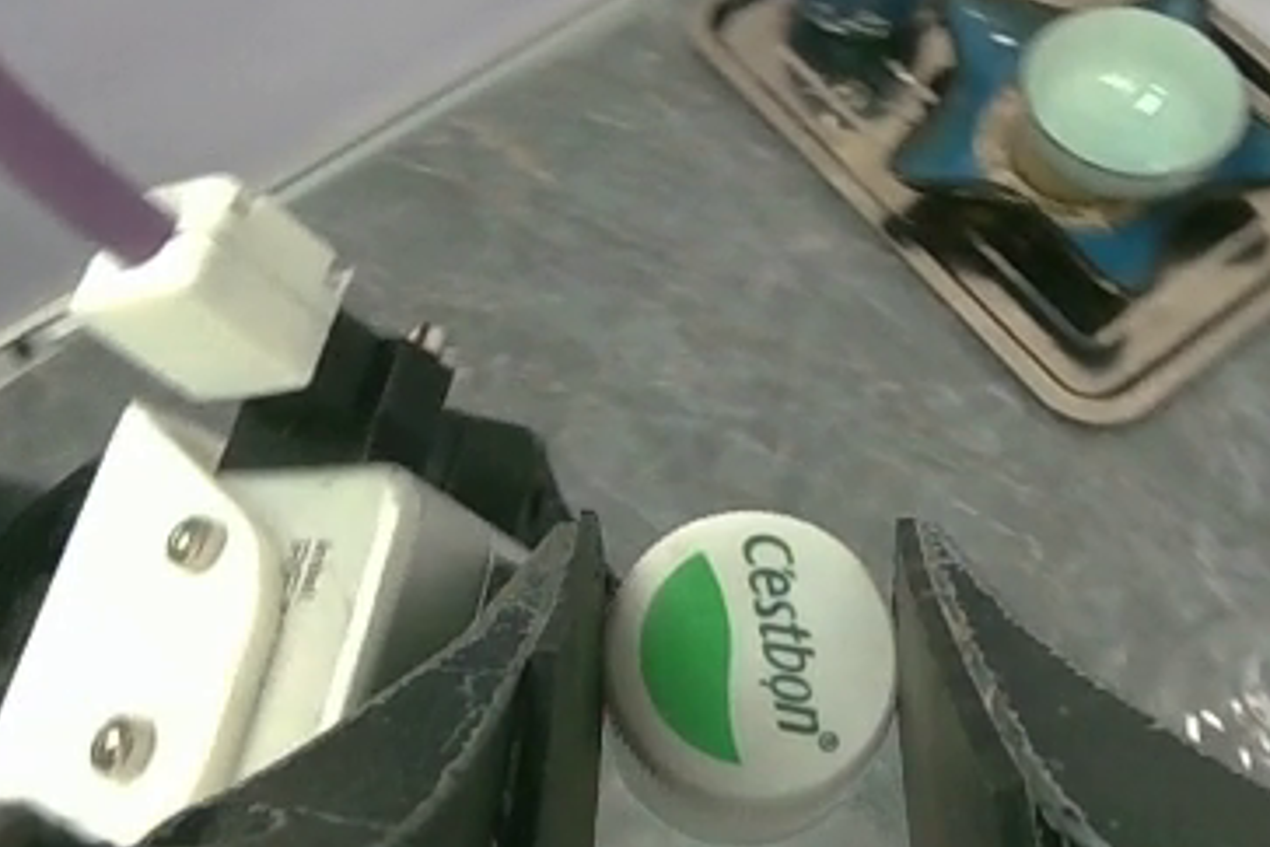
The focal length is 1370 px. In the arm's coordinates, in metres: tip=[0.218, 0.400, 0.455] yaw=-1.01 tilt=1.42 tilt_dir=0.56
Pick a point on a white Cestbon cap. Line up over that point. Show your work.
White Cestbon cap: at (750, 635)
Where the gripper would land: (752, 547)
Gap right in the image ≈ -0.001 m
Gap up in the image ≈ -0.010 m
Image right, in the arm's axes = (cos(yaw), sin(yaw)) = (cos(-1.01), sin(-1.01)) = (0.532, -0.847)
Image up, in the arm's axes = (-sin(yaw), cos(yaw)) = (0.847, 0.532)
Move = gap right × image right + gap up × image up = -0.001 × (0.532, -0.847) + (-0.010) × (0.847, 0.532) = (-0.009, -0.004) m
Target = tip + move = (0.218, 0.400) + (-0.009, -0.004) = (0.209, 0.396) m
Length of the move = √((-0.009)² + (-0.004)²) = 0.010 m
Already lined up (within 0.02 m)? 0.010 < 0.02, so yes
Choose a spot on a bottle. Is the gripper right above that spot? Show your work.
Bottle: at (750, 789)
Where the gripper would land: (752, 547)
Gap right in the image ≈ -0.001 m
Gap up in the image ≈ -0.026 m
Image right, in the arm's axes = (cos(yaw), sin(yaw)) = (cos(-1.01), sin(-1.01)) = (0.532, -0.847)
Image up, in the arm's axes = (-sin(yaw), cos(yaw)) = (0.847, 0.532)
Move = gap right × image right + gap up × image up = -0.001 × (0.532, -0.847) + (-0.026) × (0.847, 0.532) = (-0.023, -0.013) m
Target = tip + move = (0.218, 0.400) + (-0.023, -0.013) = (0.195, 0.387) m
Length of the move = √((-0.023)² + (-0.013)²) = 0.026 m
Lined up (within 0.02 m)? 0.026 ≥ 0.02, so no
